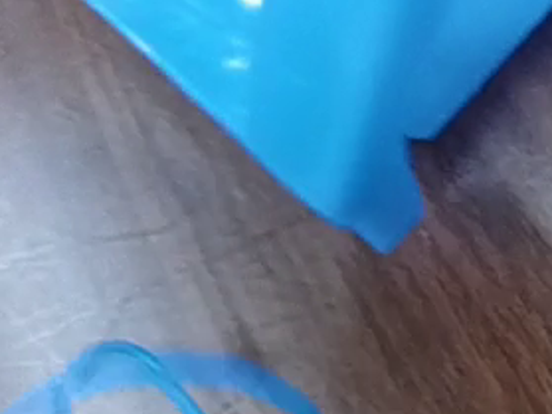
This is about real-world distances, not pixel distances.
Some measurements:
> What is the Euclidean distance between pixel (183, 153) and pixel (244, 18)? A rough figure will do.
66 mm
> So how far away from us is pixel (341, 254) in this picture? A rough figure will do.
117 mm
> i need the depth for pixel (244, 18)
A rough figure will do.
66 mm
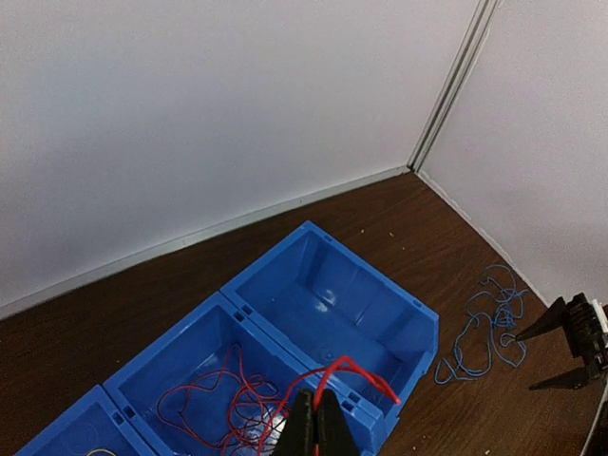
> What is the Euclidean distance between pixel (550, 95) and pixel (359, 250)? A rough figure will do.
500 mm
> So how far away from us is pixel (500, 210) in this picture? A rough figure will do.
656 mm
> i need the depth for pixel (127, 13)
A rough figure will do.
225 mm
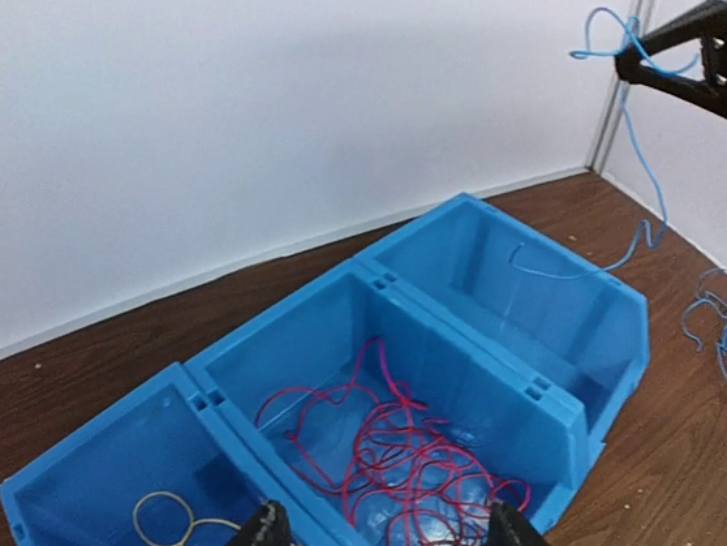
> What is the Euclidean distance between pixel (494, 220) and pixel (63, 318)? A rough figure will do.
495 mm
> So how far away from us is pixel (300, 332) in this picture? A rough figure will do.
323 mm
> i need the depth for pixel (726, 207)
A rough figure will do.
542 mm
